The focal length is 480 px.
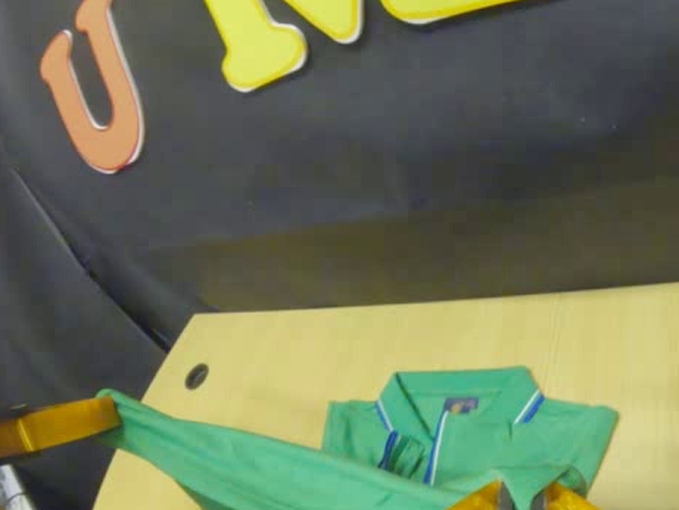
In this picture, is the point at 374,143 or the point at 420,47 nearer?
the point at 420,47

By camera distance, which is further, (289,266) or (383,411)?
(289,266)

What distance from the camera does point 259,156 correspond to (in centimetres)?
48.0

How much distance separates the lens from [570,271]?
16.90 inches

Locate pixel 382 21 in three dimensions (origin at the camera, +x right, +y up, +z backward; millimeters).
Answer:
(15, 196, -316)

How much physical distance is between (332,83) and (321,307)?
393mm

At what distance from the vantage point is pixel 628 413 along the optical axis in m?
0.322

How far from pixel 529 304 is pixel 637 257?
5.69 inches

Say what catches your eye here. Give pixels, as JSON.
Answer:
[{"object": "hem", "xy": [246, 476]}]

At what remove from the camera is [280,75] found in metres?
0.399

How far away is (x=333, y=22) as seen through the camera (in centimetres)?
33.8

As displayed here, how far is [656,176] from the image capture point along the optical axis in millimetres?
290

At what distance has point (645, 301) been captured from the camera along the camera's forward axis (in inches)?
15.82

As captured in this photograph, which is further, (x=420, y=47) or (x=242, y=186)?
(x=242, y=186)

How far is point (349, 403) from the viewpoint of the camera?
510 millimetres

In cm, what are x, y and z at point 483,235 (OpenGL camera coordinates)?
(13.4, 2.2, -42.6)

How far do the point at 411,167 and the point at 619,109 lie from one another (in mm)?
181

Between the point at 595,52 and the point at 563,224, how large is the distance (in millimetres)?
183
